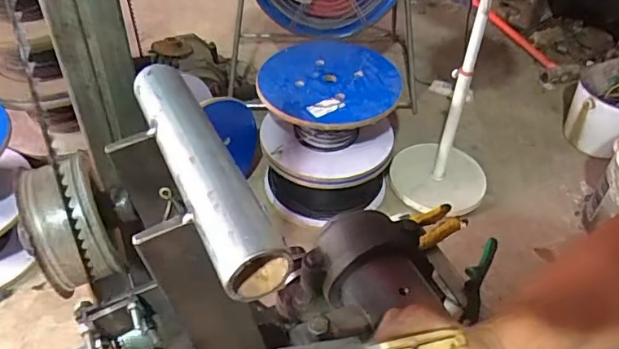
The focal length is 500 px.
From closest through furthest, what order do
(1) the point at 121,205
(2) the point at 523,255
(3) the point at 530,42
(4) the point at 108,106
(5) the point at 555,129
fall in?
(1) the point at 121,205 → (4) the point at 108,106 → (2) the point at 523,255 → (5) the point at 555,129 → (3) the point at 530,42

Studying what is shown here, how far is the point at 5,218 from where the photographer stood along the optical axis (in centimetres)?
135.7

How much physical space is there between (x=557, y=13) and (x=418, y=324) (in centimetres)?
259.6

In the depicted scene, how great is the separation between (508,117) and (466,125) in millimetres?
263

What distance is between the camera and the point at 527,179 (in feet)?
5.82

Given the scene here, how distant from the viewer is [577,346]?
0.38 meters

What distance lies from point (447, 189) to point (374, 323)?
1.21m

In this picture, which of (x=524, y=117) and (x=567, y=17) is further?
(x=567, y=17)

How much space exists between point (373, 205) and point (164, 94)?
136.9 cm

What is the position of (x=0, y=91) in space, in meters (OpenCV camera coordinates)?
(-0.899, -0.240, 1.467)

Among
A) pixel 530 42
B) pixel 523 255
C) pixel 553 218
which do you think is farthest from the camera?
pixel 530 42

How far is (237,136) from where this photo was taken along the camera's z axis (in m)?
1.57

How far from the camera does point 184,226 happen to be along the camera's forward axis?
0.26m

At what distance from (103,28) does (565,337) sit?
0.40 m

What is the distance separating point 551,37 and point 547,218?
1.14 metres

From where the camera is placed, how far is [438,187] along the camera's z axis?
164.4 centimetres

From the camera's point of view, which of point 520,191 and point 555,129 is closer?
point 520,191

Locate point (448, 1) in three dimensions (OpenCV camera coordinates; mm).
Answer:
(743, -926, 2699)

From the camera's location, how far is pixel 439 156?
1664 millimetres

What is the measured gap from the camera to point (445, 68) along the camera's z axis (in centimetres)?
215.7

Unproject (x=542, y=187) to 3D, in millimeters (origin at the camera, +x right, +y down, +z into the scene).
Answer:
(807, 47, 1751)

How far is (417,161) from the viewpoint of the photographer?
1.71 m

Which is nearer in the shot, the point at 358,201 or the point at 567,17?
the point at 358,201
